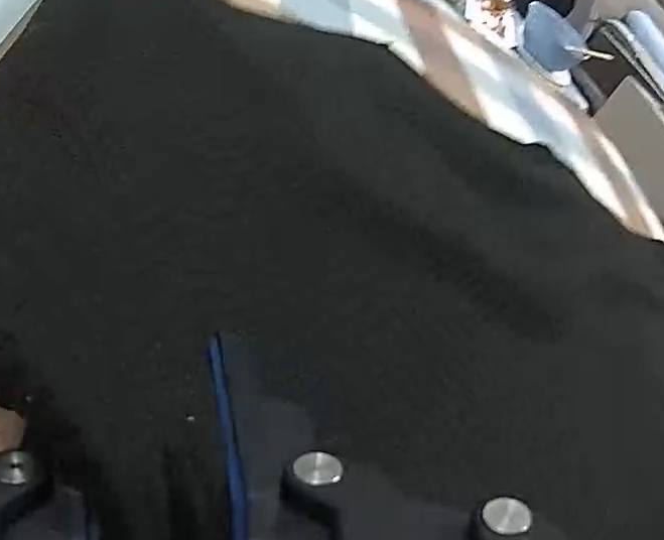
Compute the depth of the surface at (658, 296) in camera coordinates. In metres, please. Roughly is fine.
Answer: 0.40 m.
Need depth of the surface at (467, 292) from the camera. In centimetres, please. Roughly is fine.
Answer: 26 cm.
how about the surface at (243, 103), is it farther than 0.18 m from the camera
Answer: Yep.
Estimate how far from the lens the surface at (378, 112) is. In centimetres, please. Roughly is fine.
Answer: 32 cm.
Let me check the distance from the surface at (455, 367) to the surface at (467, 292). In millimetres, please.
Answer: 46 mm.
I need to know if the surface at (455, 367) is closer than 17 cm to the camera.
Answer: Nope.
